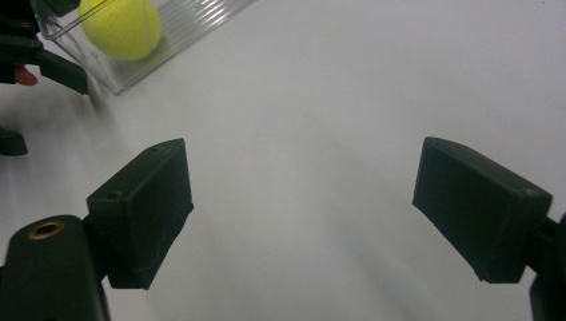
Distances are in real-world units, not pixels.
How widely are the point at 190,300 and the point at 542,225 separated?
177mm

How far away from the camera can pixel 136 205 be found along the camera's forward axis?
68 millimetres

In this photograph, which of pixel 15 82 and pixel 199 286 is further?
pixel 15 82

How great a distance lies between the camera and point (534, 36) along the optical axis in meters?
0.21

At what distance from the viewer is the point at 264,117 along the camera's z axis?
0.758ft

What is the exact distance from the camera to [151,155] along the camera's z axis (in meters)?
0.09

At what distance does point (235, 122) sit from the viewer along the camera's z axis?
236 mm

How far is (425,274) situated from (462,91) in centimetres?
12.7

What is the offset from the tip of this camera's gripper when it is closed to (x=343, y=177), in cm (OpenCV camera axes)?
(3.2, 0.5, 7.9)

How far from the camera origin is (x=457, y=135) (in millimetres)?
186

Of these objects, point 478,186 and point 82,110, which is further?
point 82,110

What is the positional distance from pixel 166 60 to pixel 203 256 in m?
0.21

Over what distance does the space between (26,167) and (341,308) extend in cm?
30.9

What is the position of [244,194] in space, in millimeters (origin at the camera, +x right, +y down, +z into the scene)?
(-26, 24, 203)

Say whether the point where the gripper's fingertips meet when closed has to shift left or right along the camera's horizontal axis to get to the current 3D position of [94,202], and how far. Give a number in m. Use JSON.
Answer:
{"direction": "left", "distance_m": 0.051}

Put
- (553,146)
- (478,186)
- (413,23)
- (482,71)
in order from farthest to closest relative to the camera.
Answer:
1. (413,23)
2. (482,71)
3. (553,146)
4. (478,186)

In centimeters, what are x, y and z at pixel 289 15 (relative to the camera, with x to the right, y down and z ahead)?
(0.6, -14.1, 28.2)

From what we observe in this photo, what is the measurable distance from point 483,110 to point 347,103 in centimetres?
8.9

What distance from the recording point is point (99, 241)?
2.62 inches

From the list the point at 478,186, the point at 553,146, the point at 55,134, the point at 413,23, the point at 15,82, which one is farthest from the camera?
the point at 55,134

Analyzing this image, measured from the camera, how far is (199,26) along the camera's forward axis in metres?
0.31

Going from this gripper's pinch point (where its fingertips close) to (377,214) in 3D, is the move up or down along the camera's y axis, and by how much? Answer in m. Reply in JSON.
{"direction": "down", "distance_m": 0.026}

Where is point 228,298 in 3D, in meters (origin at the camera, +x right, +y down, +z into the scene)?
(-0.032, 0.083, 0.173)

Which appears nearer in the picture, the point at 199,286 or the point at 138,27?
the point at 199,286

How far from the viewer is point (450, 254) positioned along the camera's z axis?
156 millimetres

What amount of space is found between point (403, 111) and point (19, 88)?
424 mm

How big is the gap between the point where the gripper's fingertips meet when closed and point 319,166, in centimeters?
8.9
